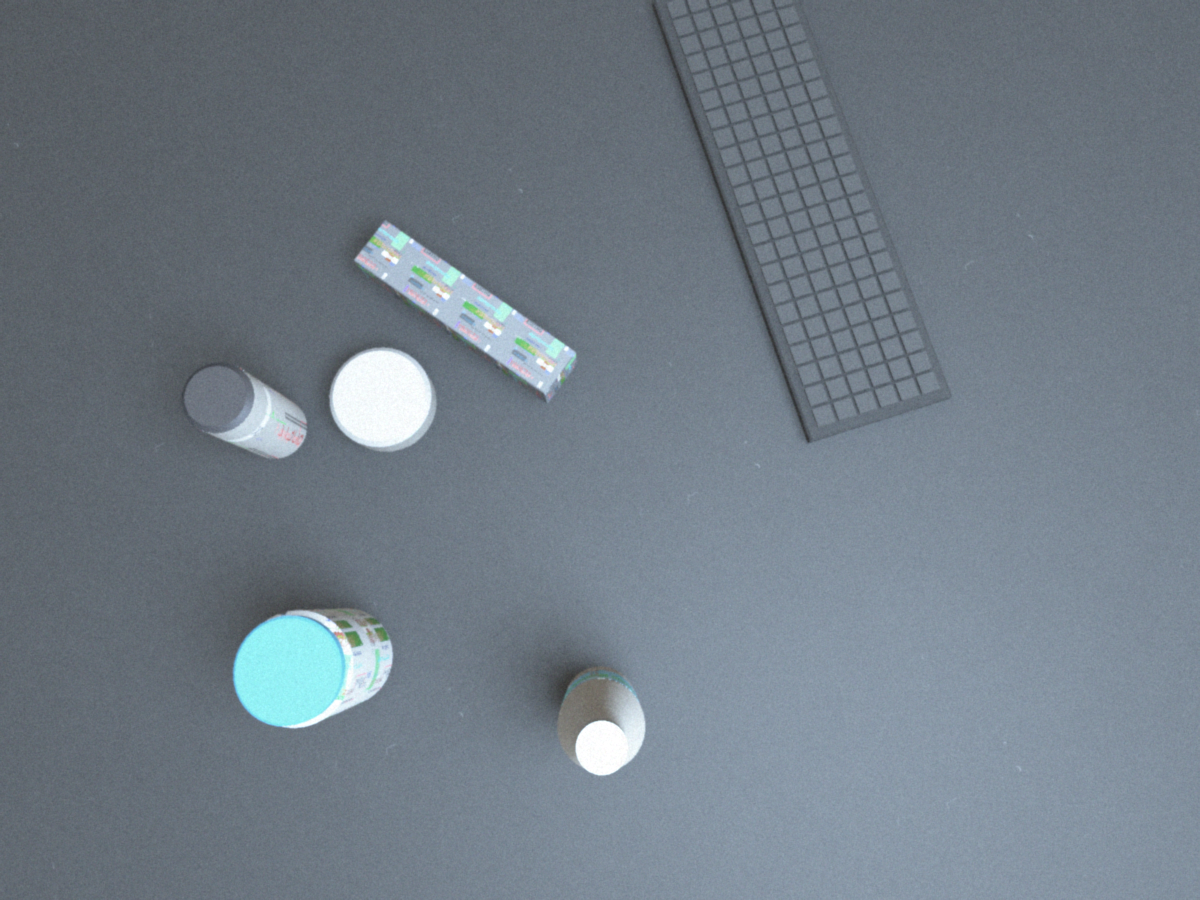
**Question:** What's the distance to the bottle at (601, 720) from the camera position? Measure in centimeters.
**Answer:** 55.0 centimetres

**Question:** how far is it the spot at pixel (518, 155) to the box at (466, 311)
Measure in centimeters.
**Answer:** 17.1 centimetres

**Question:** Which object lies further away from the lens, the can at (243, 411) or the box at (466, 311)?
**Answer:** The box

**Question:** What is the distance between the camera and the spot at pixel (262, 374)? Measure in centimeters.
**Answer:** 81.4 centimetres

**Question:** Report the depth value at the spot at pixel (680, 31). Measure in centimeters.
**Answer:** 84.9 centimetres

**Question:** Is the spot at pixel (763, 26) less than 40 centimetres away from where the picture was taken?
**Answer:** No

